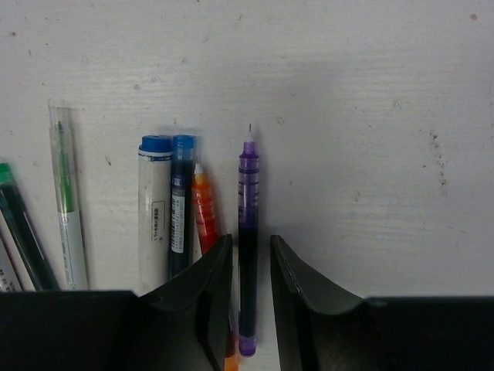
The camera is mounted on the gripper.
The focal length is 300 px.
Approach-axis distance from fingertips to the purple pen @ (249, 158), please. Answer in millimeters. 14 mm
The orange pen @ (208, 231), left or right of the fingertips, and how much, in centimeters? Left 2.0 cm
